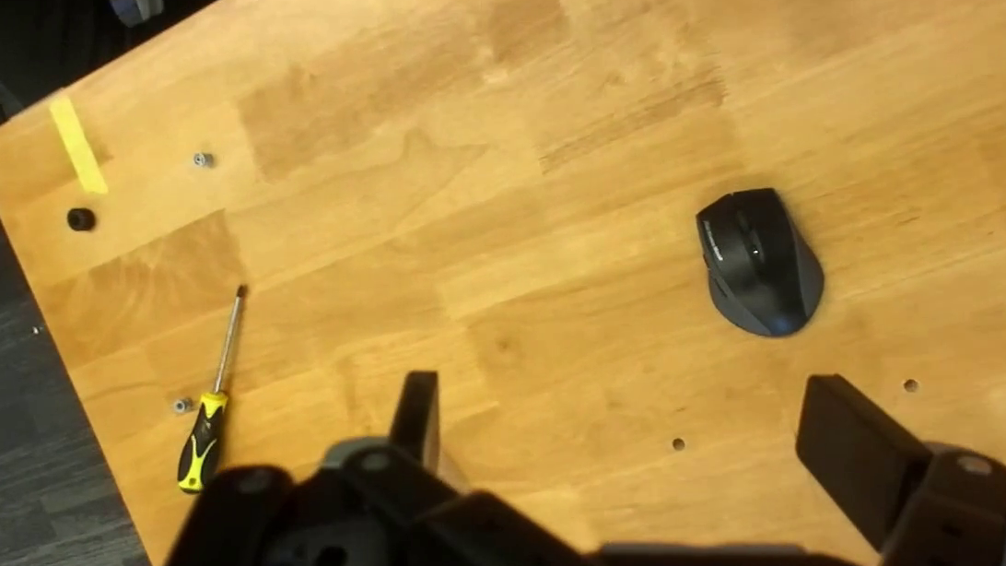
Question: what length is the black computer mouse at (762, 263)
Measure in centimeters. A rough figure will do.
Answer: 10 cm

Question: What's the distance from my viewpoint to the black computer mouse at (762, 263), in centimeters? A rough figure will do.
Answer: 44 cm

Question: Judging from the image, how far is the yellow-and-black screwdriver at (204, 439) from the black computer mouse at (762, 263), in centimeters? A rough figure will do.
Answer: 48 cm

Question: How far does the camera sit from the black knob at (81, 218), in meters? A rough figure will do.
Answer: 0.61 m

